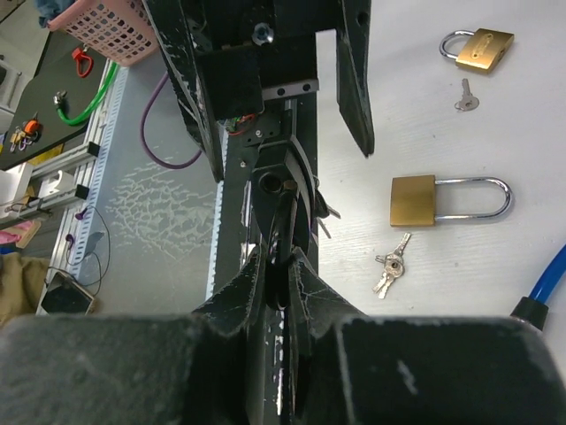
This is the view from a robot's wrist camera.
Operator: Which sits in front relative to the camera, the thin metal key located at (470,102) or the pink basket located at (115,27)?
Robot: The thin metal key, I think.
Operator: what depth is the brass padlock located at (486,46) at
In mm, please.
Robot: Somewhere near 381 millimetres.
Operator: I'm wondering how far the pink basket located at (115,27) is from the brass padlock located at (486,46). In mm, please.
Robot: That's roughly 704 millimetres.
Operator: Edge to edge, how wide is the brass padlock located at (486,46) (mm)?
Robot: 49 millimetres wide.
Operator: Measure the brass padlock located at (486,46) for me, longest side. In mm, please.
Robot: It comes to about 74 millimetres.
